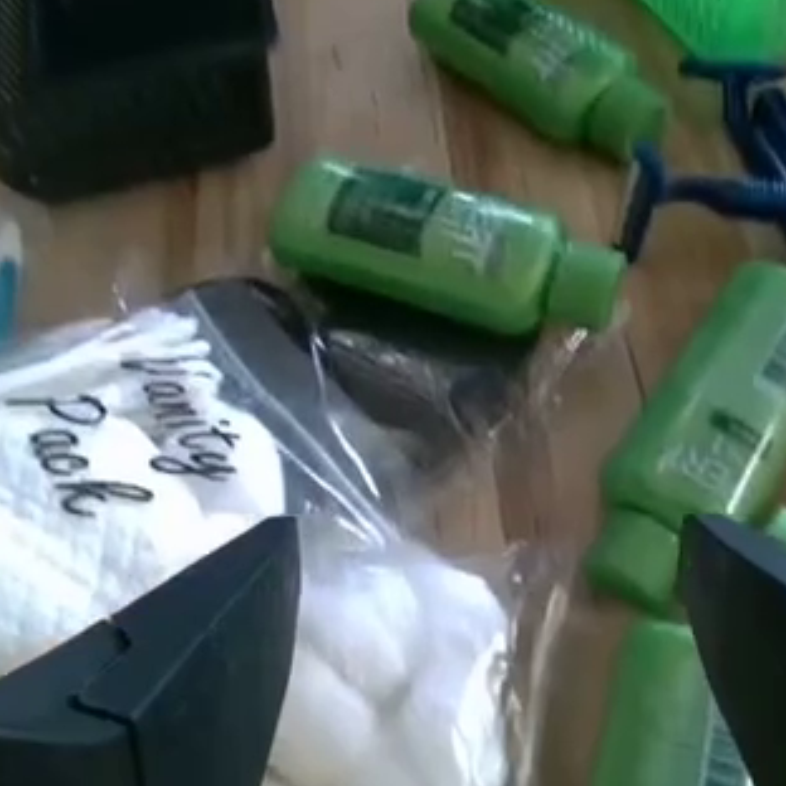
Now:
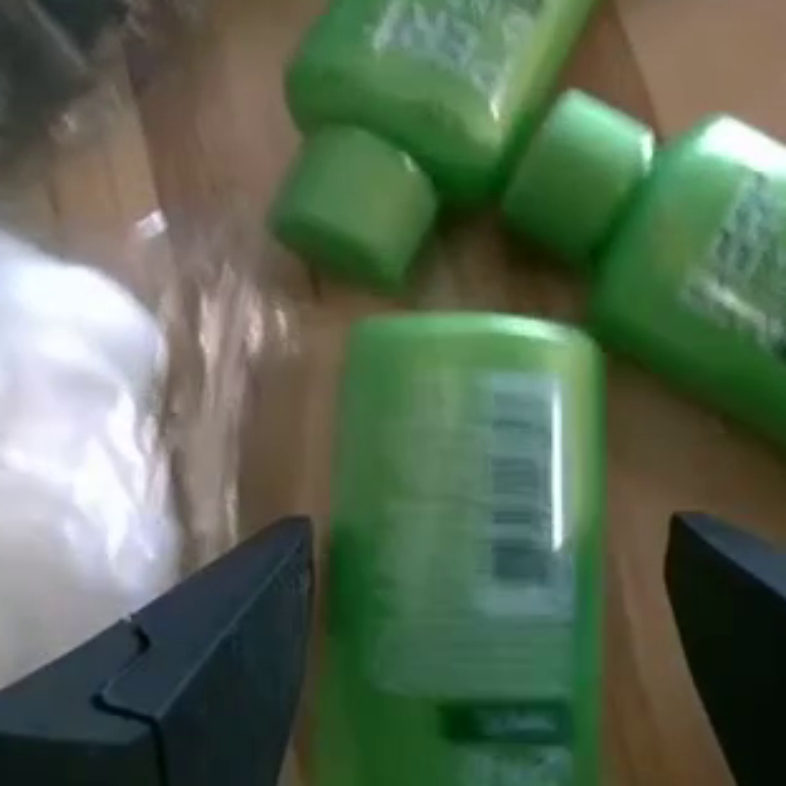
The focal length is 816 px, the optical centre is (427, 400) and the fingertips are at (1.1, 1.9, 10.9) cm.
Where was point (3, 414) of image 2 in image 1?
[422, 659]
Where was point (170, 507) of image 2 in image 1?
[505, 738]
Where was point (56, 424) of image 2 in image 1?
[449, 669]
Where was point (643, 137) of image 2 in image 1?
out of view
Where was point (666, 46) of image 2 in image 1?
out of view
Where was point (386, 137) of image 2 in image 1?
[662, 522]
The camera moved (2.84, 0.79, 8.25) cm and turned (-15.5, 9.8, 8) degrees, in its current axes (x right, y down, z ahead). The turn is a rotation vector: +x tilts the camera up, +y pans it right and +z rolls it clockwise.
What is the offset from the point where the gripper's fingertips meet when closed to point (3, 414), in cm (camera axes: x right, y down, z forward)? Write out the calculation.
In image 1: (422, 659)
Lens distortion: small
With the camera's turn undone = (422, 659) rotated by (15.5, -9.8, -8) degrees = (304, 440)
Parallax in x = 304 - 3 = 301 px
Pixels from centre = 304 - 427 = -123 px
Depth = (focal length · move right - pixels from centre · move ahead) / parallax = (816 · 2.84 - (-123) · 8.25) / 301 = (2317.44 - (-1014.75)) / 301 = 3332.19 / 301 = 11.1 cm
Right of the camera = (x - centre x) · depth / focal length = (3 - 427) · 11.1 / 816 = -5.8 cm
Down from the camera = (y - centre y) · depth / focal length = (414 - 400) · 11.1 / 816 = 0.2 cm
Offset = (right, down, depth) - fingertips = (-5.8, 0.2, 11.1) - (1.1, 1.9, 10.9) = (-6.9, -1.7, 0.2) cm
Between the fingers? no
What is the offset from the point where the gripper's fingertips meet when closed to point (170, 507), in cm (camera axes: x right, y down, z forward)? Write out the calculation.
In image 1: (505, 738)
Lens distortion: small
With the camera's turn undone = (505, 738) rotated by (15.5, -9.8, -8) degrees = (392, 496)
Parallax in x = 392 - 170 = 222 px
Pixels from centre = 392 - 427 = -35 px
Depth = (focal length · move right - pixels from centre · move ahead) / parallax = (816 · 2.84 - (-35) · 8.25) / 222 = (2317.44 - (-288.75)) / 222 = 2606.19 / 222 = 11.7 cm
Right of the camera = (x - centre x) · depth / focal length = (170 - 427) · 11.7 / 816 = -3.7 cm
Down from the camera = (y - centre y) · depth / focal length = (507 - 400) · 11.7 / 816 = 1.5 cm
Offset = (right, down, depth) - fingertips = (-3.7, 1.5, 11.7) - (1.1, 1.9, 10.9) = (-4.8, -0.4, 0.8) cm
Between the fingers? maybe
